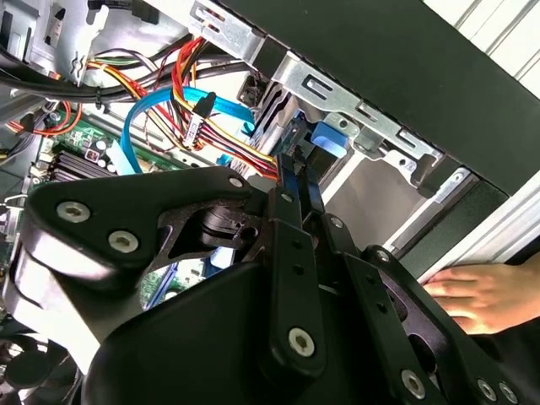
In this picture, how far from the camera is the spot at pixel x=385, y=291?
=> 9 centimeters
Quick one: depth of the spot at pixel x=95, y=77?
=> 25 centimeters
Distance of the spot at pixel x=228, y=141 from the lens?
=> 15 centimeters
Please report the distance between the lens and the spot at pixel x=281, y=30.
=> 11 centimeters
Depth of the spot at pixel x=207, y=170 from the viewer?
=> 11 centimeters
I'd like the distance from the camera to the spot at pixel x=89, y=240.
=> 7 centimeters
